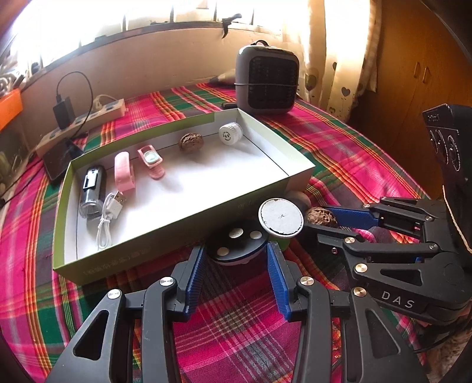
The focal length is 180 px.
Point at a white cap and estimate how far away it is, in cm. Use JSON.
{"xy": [230, 133], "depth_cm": 21.2}
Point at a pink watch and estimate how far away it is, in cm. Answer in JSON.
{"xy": [150, 159], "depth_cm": 17.1}
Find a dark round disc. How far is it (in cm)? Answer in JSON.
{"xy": [236, 244], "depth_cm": 12.2}
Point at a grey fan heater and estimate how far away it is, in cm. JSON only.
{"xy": [267, 79], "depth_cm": 25.1}
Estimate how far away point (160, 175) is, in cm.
18.3
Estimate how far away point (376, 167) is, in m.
0.237
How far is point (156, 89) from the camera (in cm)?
43.3
